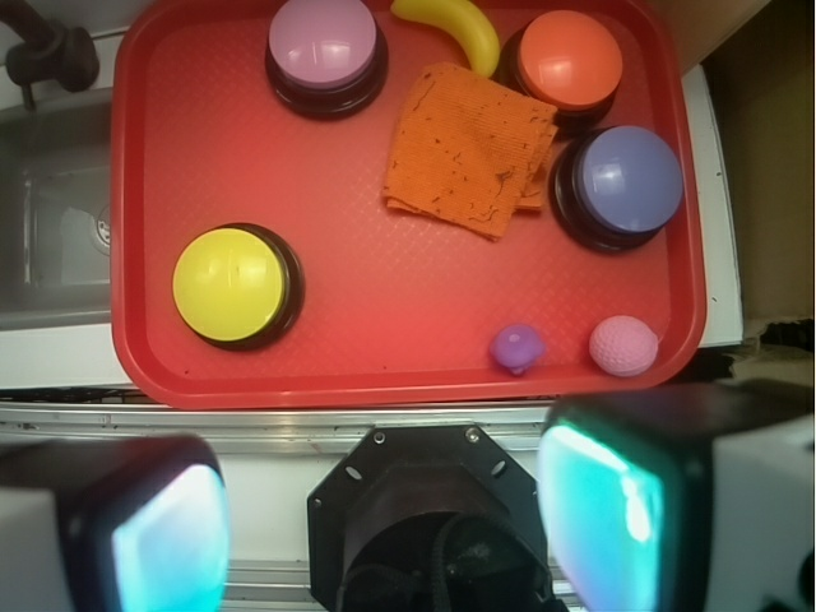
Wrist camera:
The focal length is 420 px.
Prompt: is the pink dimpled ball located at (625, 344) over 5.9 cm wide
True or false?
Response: False

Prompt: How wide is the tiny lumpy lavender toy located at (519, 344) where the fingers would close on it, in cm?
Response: 3.2 cm

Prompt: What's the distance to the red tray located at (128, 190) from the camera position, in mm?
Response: 284 mm

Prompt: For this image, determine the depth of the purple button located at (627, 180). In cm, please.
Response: 26.4 cm

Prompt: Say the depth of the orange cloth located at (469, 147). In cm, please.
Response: 27.3 cm

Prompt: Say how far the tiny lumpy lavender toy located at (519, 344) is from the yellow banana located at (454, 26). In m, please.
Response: 0.224 m

